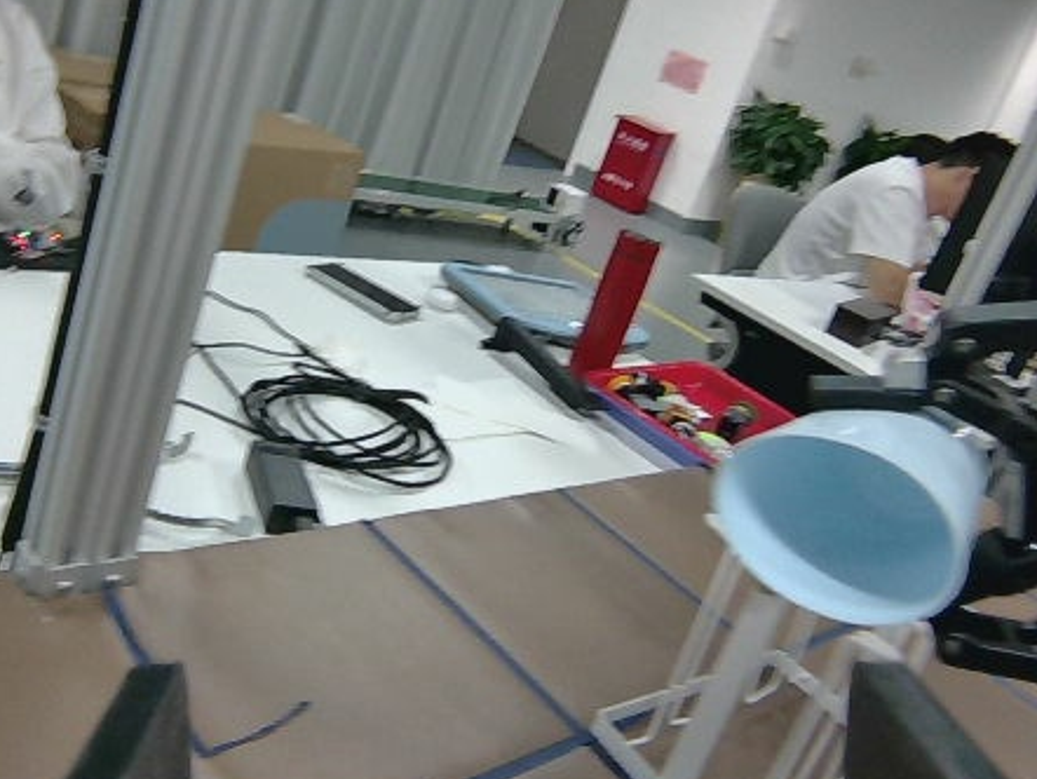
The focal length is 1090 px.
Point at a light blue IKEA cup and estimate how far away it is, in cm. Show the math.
Pixel: (848, 510)
Edge pixels: (717, 482), (971, 538)
Size in the image = sqrt((971 - 717)^2 + (538 - 482)^2) = 260 px
True size ≈ 9.8 cm
Distance from the camera = focal length * true size / size in the image = 1090 * 9.8 / 260 = 41.1 cm
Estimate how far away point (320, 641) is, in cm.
69.8
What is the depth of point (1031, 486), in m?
0.40
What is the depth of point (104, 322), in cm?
57.6
